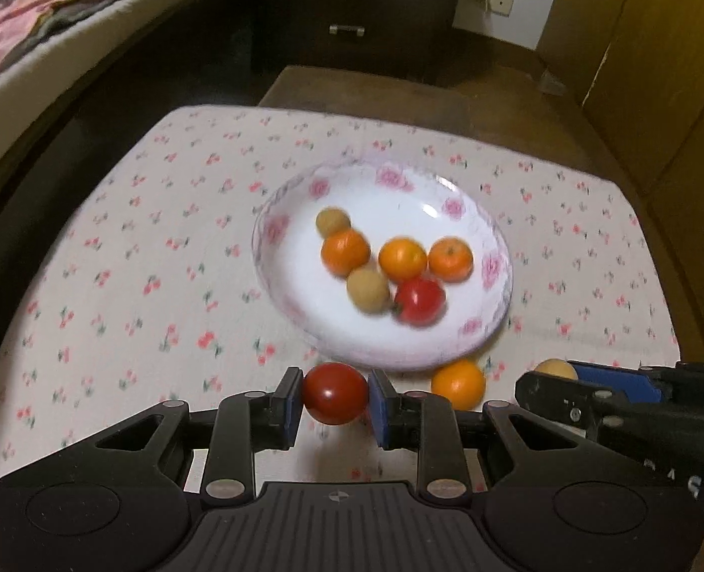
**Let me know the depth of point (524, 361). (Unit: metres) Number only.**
0.253

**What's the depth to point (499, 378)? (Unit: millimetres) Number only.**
245

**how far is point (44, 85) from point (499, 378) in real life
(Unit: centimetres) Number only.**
48.0

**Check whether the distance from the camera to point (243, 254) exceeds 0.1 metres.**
Yes.

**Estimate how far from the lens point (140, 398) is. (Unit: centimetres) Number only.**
20.7

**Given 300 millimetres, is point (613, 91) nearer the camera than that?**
No.

